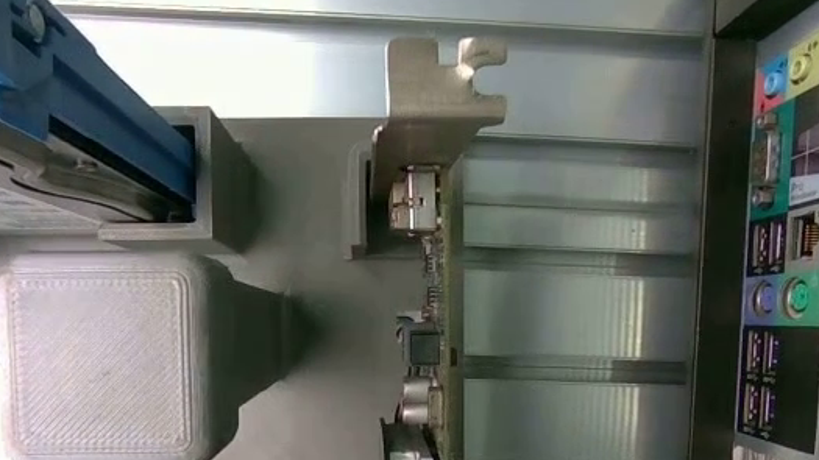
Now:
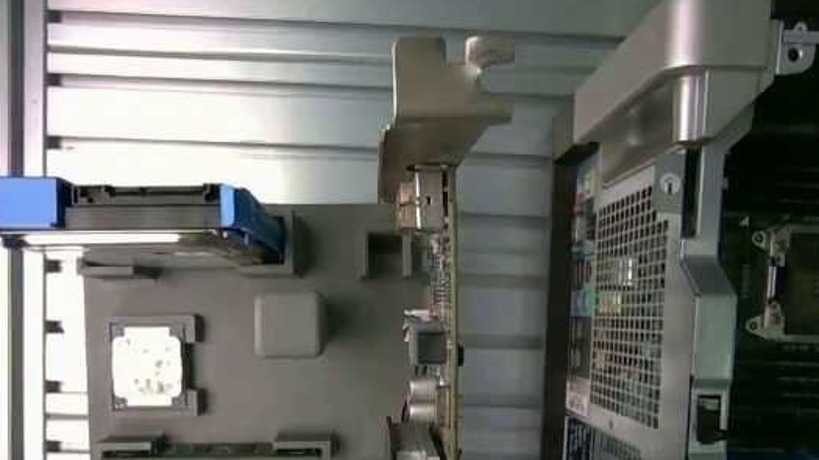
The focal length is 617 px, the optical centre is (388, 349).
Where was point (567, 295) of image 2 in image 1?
[736, 286]
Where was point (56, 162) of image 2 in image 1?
out of view
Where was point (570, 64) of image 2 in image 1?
out of view
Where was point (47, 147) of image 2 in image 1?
out of view
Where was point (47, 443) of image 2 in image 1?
out of view
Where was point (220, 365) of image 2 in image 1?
hidden
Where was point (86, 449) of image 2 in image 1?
out of view
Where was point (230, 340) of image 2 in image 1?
hidden
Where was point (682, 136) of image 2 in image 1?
out of view
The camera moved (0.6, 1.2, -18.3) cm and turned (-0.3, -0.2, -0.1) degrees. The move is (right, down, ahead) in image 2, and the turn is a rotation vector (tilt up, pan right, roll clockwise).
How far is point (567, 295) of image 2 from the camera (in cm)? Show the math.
Match in image 1: (736, 286)
Lens distortion: small
Without the rotation = (736, 286) rotated by (0.3, 0.2, 0.1) degrees = (739, 283)
Parallax in x = 739 - 567 = 172 px
Pixels from centre = 739 - 388 = 351 px
Depth = (focal length * move right - pixels from centre * move ahead) / parallax = (617 * 0.6 - 351 * (-18.3)) / 172 = (370.2 - (-6423.3)) / 172 = 6793.5 / 172 = 39.5 cm
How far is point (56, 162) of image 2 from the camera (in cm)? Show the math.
Match in image 1: out of view, so can't triangulate
Estimated depth ≈ 40.0 cm
